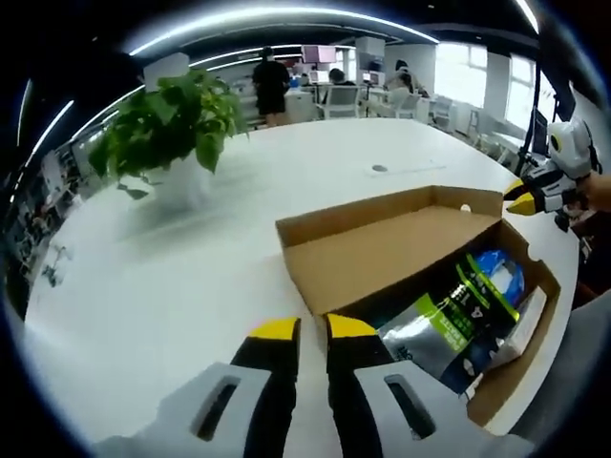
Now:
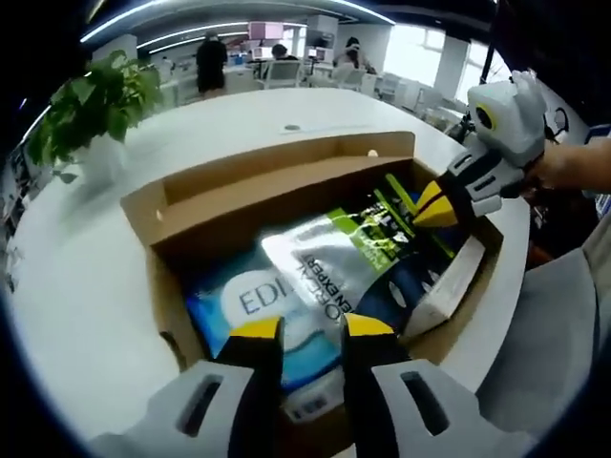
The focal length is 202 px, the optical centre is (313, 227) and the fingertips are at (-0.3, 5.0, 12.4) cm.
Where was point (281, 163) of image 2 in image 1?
[388, 213]
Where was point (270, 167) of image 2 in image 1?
[378, 218]
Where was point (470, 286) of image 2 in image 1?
[534, 332]
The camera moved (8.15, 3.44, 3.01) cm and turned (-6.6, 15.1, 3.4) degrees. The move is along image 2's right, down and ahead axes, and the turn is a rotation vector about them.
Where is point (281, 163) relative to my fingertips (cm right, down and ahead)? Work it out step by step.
In image 1: (388, 213)
Lens distortion: too large to triangulate
Depth ≈ 29.6 cm
Right of the camera ≈ -4.9 cm
Down from the camera ≈ -9.8 cm
Offset = (right, down, depth) - fingertips = (-4.9, -9.8, 29.6) - (-0.3, 5.0, 12.4) = (-4.6, -14.8, 17.2) cm
Between the fingers? no
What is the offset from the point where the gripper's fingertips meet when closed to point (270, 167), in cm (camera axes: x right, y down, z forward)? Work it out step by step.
In image 1: (378, 218)
Lens distortion: too large to triangulate
Depth ≈ 28.9 cm
Right of the camera ≈ -6.4 cm
Down from the camera ≈ -9.0 cm
Offset = (right, down, depth) - fingertips = (-6.4, -9.0, 28.9) - (-0.3, 5.0, 12.4) = (-6.1, -14.0, 16.5) cm
Between the fingers? no
